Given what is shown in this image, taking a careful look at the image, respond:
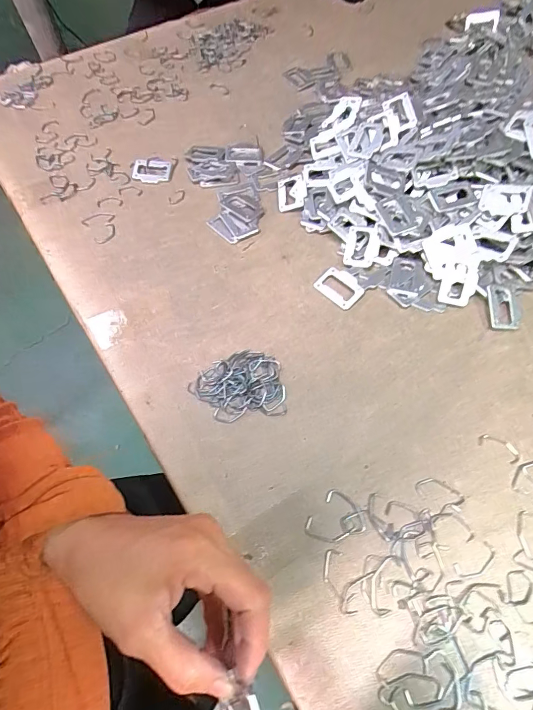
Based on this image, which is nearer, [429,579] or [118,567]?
[118,567]

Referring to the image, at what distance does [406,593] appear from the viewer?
0.989 ft

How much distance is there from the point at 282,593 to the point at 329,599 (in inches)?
1.50

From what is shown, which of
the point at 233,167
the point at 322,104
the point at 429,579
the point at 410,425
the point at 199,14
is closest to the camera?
the point at 429,579

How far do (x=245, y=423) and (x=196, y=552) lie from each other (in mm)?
191

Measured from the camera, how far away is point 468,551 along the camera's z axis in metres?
0.314

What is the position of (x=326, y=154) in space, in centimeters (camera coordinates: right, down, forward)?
(8.2, -27.4, 54.4)

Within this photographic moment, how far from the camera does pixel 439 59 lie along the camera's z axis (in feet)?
2.248

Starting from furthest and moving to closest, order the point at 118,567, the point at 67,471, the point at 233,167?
the point at 233,167 > the point at 67,471 > the point at 118,567

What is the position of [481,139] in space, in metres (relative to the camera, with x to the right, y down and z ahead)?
(0.259, -0.259, 0.474)

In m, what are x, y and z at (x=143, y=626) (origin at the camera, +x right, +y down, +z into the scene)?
(-0.059, 0.130, 0.182)

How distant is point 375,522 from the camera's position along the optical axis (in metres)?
0.328

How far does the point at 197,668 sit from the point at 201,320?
316 millimetres

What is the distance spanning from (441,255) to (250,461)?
31.1 centimetres

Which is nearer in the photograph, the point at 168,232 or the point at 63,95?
the point at 168,232

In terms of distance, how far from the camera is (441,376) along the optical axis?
15.48 inches

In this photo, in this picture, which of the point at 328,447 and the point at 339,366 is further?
the point at 339,366

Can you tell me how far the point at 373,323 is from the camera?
1.399 ft

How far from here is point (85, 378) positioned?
1401mm

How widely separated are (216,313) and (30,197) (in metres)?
0.326

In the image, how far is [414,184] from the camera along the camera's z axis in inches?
19.05

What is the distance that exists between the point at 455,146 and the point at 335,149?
152 mm

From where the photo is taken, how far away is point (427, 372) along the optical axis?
396 millimetres
